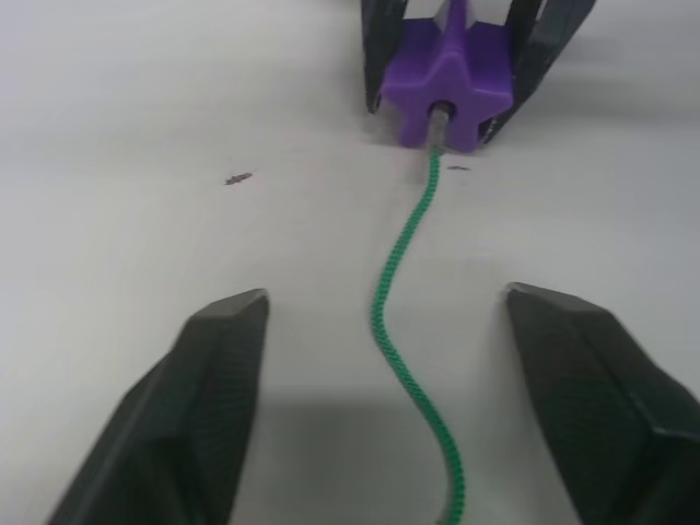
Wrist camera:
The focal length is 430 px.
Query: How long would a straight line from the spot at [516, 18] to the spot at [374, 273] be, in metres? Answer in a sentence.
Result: The distance of the spot at [516, 18] from the spot at [374, 273] is about 0.078 metres.
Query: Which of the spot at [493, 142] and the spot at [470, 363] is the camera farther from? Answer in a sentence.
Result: Of the spot at [493, 142] and the spot at [470, 363], the camera is farther from the spot at [493, 142].
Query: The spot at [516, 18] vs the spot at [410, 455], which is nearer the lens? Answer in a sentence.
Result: Between the spot at [516, 18] and the spot at [410, 455], the one closer to the camera is the spot at [410, 455].
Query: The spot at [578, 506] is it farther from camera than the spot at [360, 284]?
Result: no
